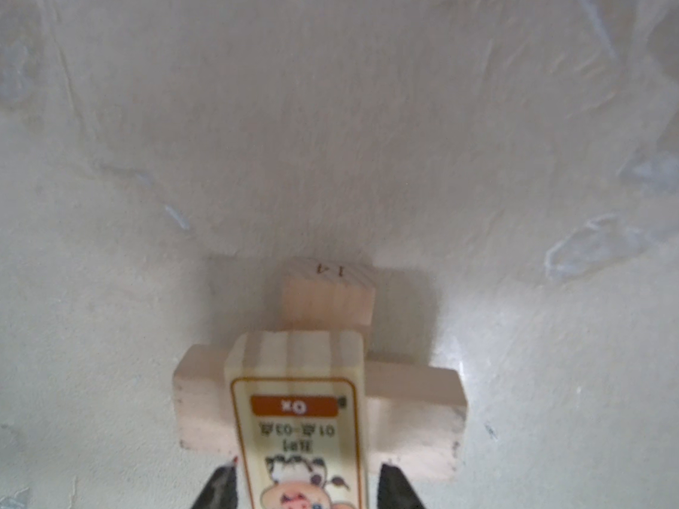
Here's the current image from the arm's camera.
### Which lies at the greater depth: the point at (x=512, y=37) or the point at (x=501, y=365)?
The point at (x=501, y=365)

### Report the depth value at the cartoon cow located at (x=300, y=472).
9.0 centimetres

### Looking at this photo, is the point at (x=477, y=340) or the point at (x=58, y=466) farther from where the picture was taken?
The point at (x=58, y=466)

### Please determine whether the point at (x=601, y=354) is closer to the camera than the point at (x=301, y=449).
No

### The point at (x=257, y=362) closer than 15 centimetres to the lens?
Yes

